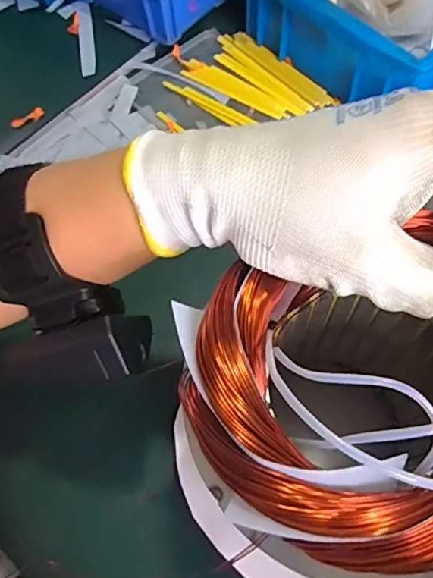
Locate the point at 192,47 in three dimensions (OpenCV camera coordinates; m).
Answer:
(-0.022, -0.238, 0.521)

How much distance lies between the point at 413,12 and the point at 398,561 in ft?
1.41

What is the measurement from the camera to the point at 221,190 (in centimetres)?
18.7

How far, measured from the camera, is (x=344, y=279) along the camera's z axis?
17.5 cm

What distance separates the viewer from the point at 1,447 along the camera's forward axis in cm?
36.7

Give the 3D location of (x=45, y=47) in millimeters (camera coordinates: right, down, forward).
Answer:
(-168, -237, 527)

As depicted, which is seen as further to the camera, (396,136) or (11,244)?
(11,244)

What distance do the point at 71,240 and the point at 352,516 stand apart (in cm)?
15.2

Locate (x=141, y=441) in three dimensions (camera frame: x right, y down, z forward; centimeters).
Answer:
(-5.2, 10.7, 36.2)

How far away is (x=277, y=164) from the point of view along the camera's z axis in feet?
0.59

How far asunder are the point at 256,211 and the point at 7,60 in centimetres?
45.4

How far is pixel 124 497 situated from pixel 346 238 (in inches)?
10.02

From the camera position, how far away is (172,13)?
486 mm

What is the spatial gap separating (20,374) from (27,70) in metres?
0.30

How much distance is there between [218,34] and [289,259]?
0.43m

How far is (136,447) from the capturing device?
360 millimetres

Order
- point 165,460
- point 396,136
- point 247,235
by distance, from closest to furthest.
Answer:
point 396,136 → point 247,235 → point 165,460

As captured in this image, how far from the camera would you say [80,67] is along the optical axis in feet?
1.67

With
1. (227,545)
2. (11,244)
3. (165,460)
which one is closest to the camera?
(11,244)

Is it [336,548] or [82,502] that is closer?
[336,548]

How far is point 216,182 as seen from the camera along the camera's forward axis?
0.612ft

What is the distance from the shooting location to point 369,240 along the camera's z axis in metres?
0.17
